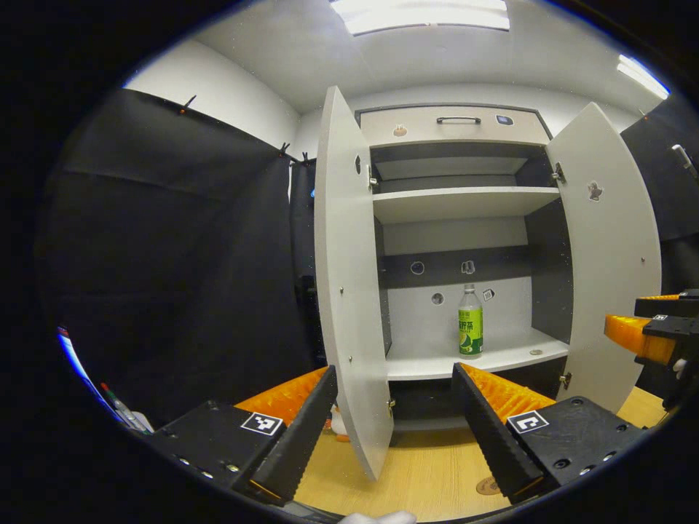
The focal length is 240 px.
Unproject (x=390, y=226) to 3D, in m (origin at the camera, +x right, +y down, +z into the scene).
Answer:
(0.126, -0.127, 0.726)

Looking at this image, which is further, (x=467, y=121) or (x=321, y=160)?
(x=467, y=121)

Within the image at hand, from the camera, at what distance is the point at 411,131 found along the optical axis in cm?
47.3

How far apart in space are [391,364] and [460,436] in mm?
393

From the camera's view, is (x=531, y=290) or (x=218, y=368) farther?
(x=218, y=368)

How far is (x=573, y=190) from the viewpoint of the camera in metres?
0.31

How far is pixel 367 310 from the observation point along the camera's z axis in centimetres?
37.4

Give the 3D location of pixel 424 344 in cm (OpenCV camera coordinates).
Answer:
(22.2, 29.4, 66.6)

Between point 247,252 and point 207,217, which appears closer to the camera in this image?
point 207,217

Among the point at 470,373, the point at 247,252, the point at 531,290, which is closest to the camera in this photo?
the point at 470,373

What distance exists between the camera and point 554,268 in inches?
17.75

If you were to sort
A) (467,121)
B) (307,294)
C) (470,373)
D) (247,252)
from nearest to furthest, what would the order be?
(470,373) < (467,121) < (247,252) < (307,294)

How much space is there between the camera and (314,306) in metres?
1.20

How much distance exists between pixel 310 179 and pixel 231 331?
3.091 ft

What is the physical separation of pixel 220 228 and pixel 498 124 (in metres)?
0.99

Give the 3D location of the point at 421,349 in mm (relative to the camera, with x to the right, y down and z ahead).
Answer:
(201, 292, 621)

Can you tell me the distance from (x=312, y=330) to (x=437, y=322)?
735 millimetres

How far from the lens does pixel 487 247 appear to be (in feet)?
2.13

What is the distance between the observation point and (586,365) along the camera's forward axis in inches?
10.12

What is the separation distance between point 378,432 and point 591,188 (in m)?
0.68

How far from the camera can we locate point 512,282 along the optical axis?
626 mm

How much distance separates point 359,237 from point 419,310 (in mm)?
455

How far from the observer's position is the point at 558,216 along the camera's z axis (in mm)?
400
